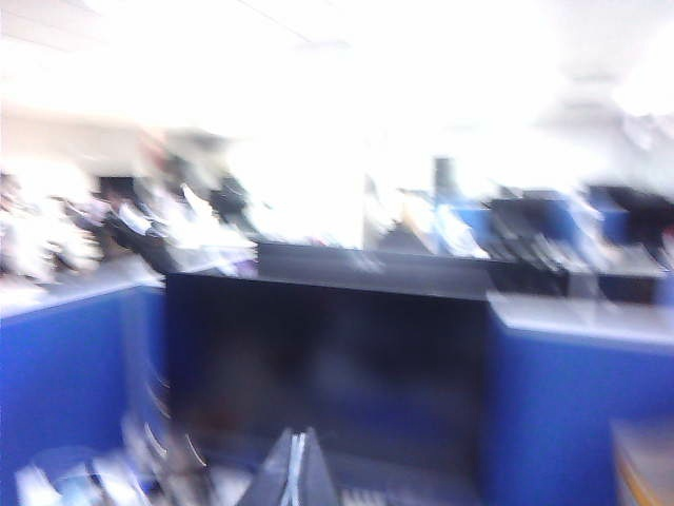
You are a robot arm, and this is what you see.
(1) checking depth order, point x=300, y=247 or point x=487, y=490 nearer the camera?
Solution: Point x=487, y=490.
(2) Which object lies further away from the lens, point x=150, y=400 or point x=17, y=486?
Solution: Point x=150, y=400.
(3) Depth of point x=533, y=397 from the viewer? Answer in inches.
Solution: 30.4 inches.
